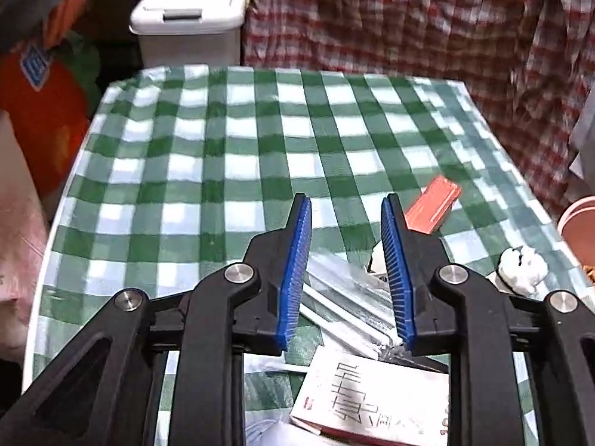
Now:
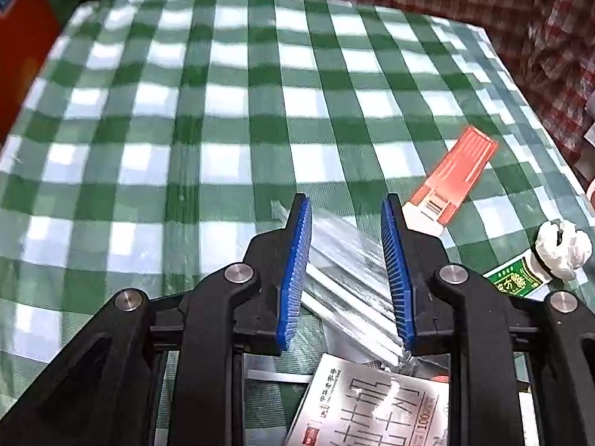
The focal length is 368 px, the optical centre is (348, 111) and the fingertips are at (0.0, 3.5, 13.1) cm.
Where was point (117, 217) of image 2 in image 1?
[162, 259]
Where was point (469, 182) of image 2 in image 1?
[434, 221]
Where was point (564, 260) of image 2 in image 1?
[521, 279]
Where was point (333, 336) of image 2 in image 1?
[332, 342]
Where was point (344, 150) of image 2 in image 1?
[337, 202]
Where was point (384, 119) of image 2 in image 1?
[369, 175]
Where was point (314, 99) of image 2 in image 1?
[312, 161]
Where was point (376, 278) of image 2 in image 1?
[365, 299]
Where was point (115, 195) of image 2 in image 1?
[159, 243]
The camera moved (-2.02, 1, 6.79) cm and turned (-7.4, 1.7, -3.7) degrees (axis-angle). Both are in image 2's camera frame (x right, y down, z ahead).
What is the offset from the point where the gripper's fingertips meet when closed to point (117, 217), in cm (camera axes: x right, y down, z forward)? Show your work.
Same point in image 1: (162, 259)
Lens distortion: too large to triangulate
Estimated depth ≈ 17.5 cm
Right of the camera ≈ -13.3 cm
Down from the camera ≈ 6.1 cm
Offset = (right, down, depth) - fingertips = (-13.3, 6.1, 17.5) - (0.0, 3.5, 13.1) = (-13.3, 2.6, 4.4) cm
Between the fingers? no
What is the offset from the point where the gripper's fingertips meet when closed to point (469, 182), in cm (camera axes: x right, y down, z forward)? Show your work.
Same point in image 1: (434, 221)
Lens distortion: small
With the camera's turn undone = (434, 221) rotated by (7.4, -1.7, 3.7) degrees = (415, 175)
Disparity in x = 415 - 469 = -54 px
Pixels from centre = 415 - 348 = 67 px
Depth = (focal length * move right - pixels from centre * move ahead) / disparity = (368 * (-2.02) - 67 * 6.79) / (-54) = (-743.36 - 454.93) / (-54) = -1198.29 / (-54) = 22.2 cm
Right of the camera ≈ 7.7 cm
Down from the camera ≈ 4.5 cm
Offset = (right, down, depth) - fingertips = (7.7, 4.5, 22.2) - (0.0, 3.5, 13.1) = (7.7, 1.0, 9.1) cm
Between the fingers? no
